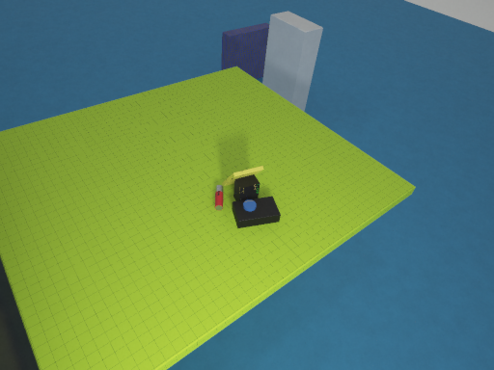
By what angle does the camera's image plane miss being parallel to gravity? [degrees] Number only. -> 44
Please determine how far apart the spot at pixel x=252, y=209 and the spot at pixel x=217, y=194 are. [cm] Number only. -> 9.5
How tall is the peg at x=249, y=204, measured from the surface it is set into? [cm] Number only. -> 0.7
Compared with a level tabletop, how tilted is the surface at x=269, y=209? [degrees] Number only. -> 0
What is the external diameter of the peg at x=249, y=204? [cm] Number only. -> 2.9
